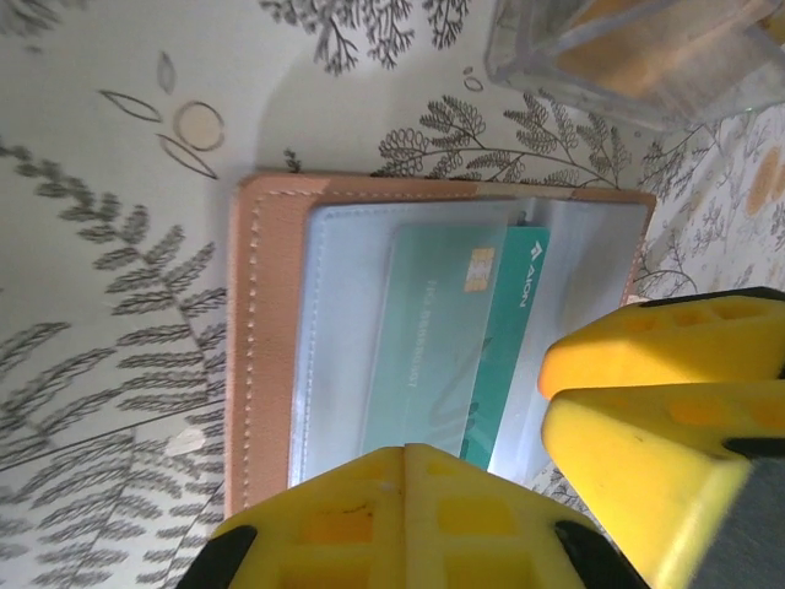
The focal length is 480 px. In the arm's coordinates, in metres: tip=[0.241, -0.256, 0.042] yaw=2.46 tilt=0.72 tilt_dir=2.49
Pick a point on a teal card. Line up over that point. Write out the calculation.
Teal card: pixel (528, 242)
Going straight down, the gripper lands at: (347, 422)
Offset right in the picture ~ 0.059 m
Offset up in the picture ~ 0.029 m
Picture right, in the arm's axes = (cos(yaw), sin(yaw)) = (cos(2.46), sin(2.46)) = (-0.777, 0.630)
Picture up, in the arm's axes = (-sin(yaw), cos(yaw)) = (-0.630, -0.777)
Move = offset right * picture right + offset up * picture up = 0.059 * (-0.777, 0.630) + 0.029 * (-0.630, -0.777) = (-0.064, 0.015) m
New position = tip + move = (0.241, -0.256) + (-0.064, 0.015) = (0.177, -0.241) m
Length of the move = sqrt((-0.064)**2 + 0.015**2) = 0.066 m
Lined up already (within 0.02 m)? 0.066 >= 0.02, so no
